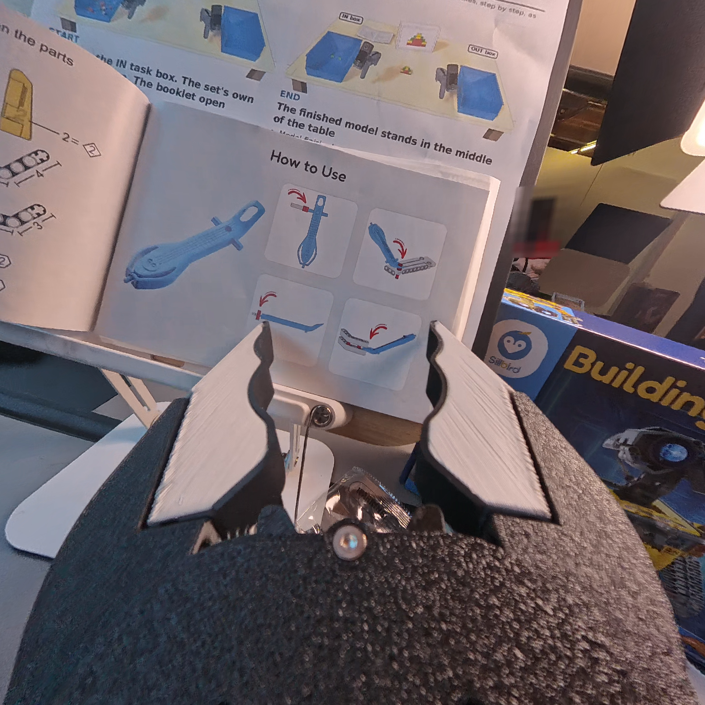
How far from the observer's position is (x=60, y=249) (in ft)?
0.454

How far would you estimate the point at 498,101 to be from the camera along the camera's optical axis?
15.7 cm

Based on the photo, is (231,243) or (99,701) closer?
(99,701)

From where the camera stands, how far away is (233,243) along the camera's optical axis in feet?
0.513

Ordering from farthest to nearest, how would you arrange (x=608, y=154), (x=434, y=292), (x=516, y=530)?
(x=608, y=154) > (x=434, y=292) > (x=516, y=530)

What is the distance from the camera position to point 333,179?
0.507 feet

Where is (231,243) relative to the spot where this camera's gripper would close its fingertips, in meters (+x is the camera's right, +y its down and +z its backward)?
(-0.064, -0.043, -0.004)

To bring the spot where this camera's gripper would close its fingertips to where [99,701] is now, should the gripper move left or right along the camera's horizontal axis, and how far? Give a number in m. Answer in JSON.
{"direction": "left", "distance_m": 0.031}

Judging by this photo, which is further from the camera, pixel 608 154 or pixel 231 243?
pixel 608 154

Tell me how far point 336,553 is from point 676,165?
4591 millimetres

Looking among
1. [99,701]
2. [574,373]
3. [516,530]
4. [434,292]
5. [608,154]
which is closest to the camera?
[99,701]

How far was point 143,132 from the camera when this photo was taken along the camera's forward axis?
0.154 metres

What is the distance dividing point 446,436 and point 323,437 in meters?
0.305

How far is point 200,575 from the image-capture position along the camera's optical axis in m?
0.047

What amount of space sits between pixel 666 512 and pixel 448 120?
29.4 cm

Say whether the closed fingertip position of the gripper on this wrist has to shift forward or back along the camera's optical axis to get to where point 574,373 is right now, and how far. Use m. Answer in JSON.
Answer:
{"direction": "forward", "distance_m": 0.055}

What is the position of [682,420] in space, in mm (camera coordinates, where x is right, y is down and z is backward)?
(209, 43, -187)

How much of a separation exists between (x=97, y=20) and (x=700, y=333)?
1.877ft

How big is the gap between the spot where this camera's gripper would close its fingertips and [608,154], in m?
0.351

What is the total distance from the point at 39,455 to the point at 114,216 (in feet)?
0.828

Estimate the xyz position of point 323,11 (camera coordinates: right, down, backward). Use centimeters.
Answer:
(-1.6, -18.6, -16.1)

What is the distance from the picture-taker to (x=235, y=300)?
0.156 m

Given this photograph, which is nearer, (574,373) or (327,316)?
(327,316)

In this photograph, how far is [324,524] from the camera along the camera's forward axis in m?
0.252

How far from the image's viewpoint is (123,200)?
0.155m

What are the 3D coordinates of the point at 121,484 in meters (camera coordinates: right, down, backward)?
(-0.050, 0.029, -0.065)

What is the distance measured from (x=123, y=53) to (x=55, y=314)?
0.148m
